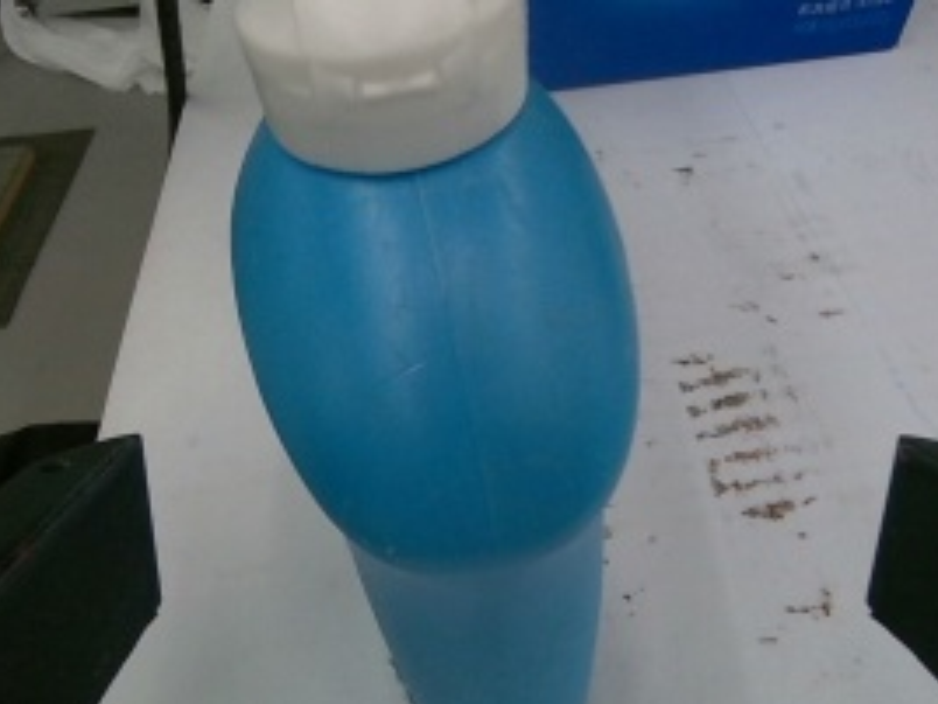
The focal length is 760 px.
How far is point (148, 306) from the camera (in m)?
0.338
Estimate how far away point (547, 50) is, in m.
0.386
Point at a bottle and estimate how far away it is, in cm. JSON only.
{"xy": [442, 404], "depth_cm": 8.6}
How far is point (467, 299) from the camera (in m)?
0.084
